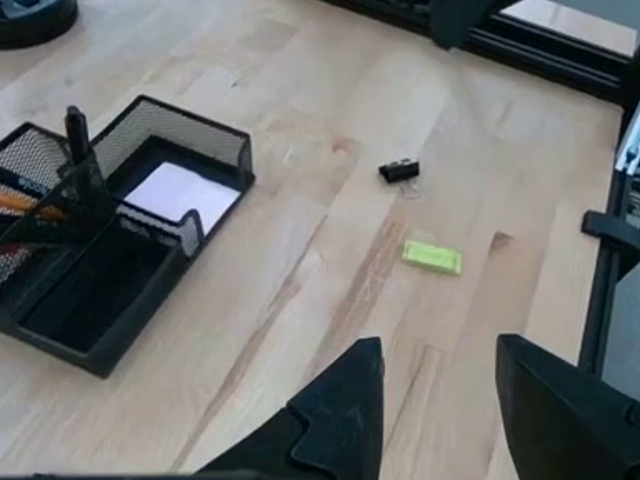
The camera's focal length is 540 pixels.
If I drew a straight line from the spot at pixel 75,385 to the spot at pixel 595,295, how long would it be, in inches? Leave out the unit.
15.8
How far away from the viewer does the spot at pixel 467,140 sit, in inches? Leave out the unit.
21.1
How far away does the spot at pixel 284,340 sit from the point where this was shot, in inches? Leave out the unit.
15.6
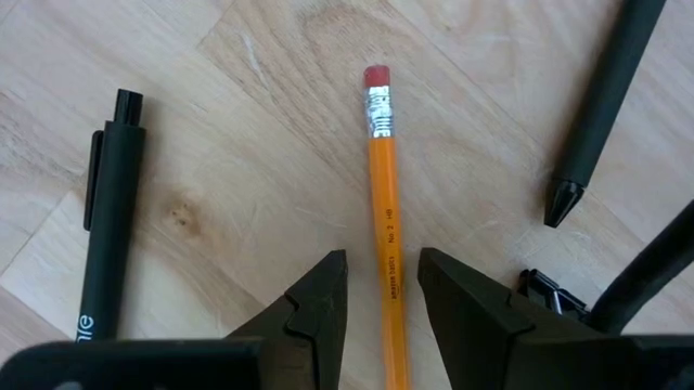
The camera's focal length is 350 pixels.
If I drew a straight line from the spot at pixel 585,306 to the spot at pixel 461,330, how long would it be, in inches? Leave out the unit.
2.1
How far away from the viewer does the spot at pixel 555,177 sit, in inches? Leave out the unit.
4.0
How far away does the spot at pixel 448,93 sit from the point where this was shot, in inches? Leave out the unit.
4.0
